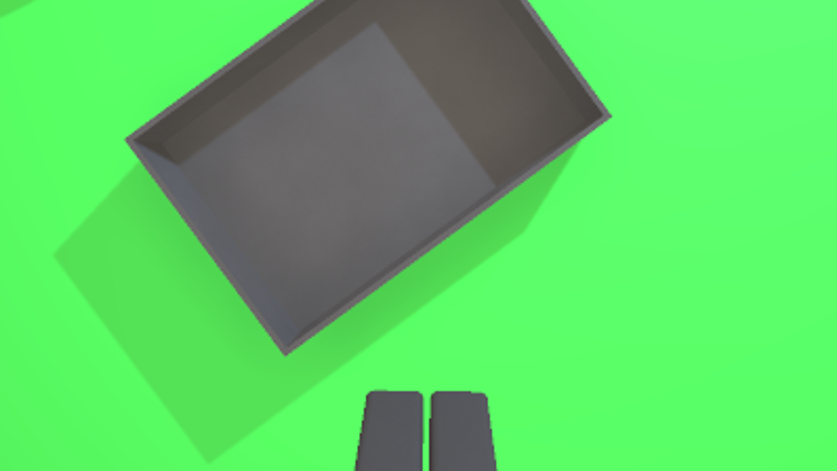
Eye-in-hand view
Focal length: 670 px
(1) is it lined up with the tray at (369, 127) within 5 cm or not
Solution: yes
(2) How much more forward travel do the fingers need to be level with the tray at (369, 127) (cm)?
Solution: For the fingertips to be even with the tray at (369, 127), the arm must advance 24.0 cm.
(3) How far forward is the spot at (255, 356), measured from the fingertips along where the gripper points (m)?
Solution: The axial distance from the jaws to the spot at (255, 356) is 0.213 m.
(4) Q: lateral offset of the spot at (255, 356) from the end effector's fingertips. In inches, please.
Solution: In the left-right direction, the spot at (255, 356) is displaced from the claw by 3.5 in left.
